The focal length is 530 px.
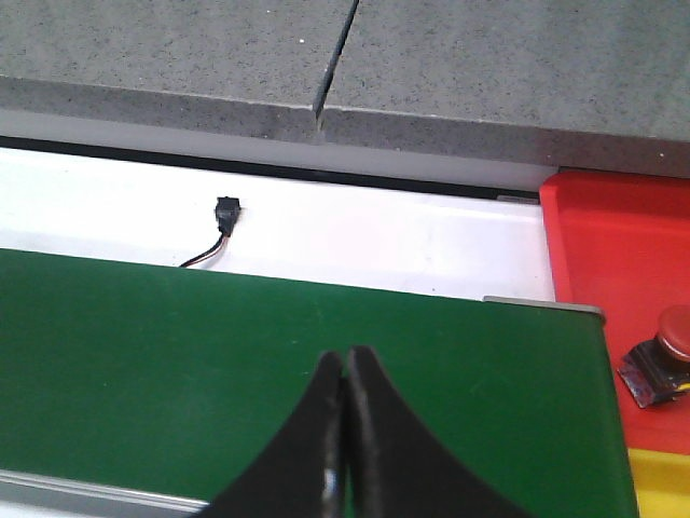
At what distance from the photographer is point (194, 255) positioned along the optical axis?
1.565 ft

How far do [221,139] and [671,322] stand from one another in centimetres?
40.6

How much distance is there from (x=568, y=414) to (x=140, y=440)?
0.799 ft

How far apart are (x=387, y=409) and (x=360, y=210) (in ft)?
1.42

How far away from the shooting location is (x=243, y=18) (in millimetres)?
568

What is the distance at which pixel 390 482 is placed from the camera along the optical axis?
6.7 centimetres

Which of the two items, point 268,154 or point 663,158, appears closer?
point 663,158

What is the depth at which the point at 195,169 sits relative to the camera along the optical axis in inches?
21.79

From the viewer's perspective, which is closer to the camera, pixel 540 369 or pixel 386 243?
pixel 540 369

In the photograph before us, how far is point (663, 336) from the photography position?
1.113 feet

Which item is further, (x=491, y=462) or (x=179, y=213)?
(x=179, y=213)

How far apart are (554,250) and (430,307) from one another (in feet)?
0.49

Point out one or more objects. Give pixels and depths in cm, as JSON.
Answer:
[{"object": "green belt", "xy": [217, 355], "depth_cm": 33.4}]

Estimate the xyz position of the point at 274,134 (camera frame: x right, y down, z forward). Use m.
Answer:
(-0.062, -0.104, 0.493)

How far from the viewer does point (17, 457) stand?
0.29 m

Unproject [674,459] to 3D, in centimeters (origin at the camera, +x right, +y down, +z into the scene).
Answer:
(20.4, 13.0, 32.8)

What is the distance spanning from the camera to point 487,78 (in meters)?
0.49

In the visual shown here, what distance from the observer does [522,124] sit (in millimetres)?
446
